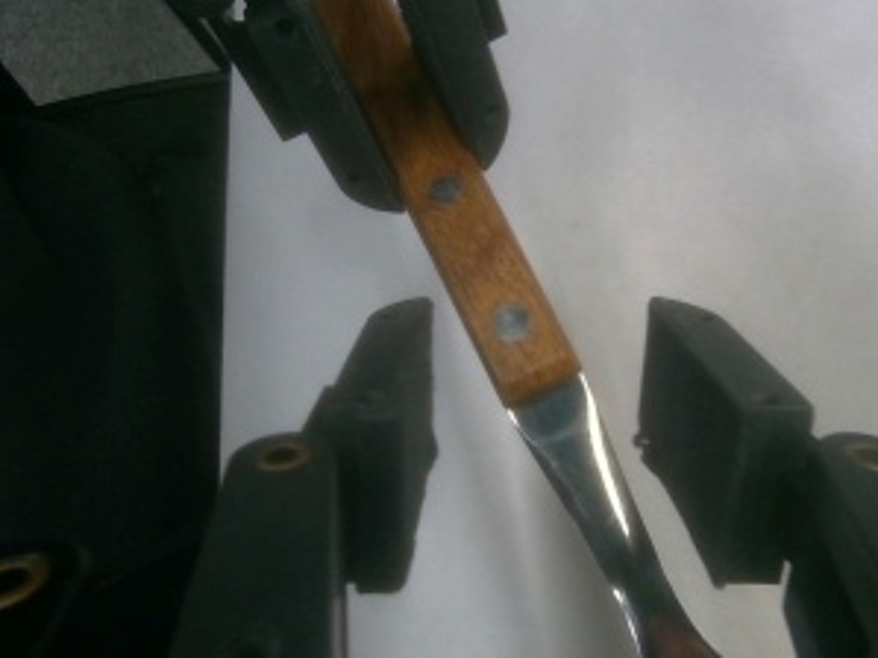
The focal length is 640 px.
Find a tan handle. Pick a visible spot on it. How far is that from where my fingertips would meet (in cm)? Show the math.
Where the fingertips would meet: at (530, 354), depth ≈ 11.2 cm
Tan handle: at (515, 327), depth ≈ 9.6 cm
Forward = object depth − fingertip depth = 9.6 − 11.2 = -1.6 cm
Right of the fingertips ≈ -0.4 cm
Down from the fingertips ≈ -0.5 cm
Straight-line distance = √(forward² + right² + down²) = √((-1.6)² + (-0.4)² + (-0.5)²) = 1.7 cm
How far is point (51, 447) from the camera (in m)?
0.164
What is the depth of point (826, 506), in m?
0.064
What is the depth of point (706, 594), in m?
0.127
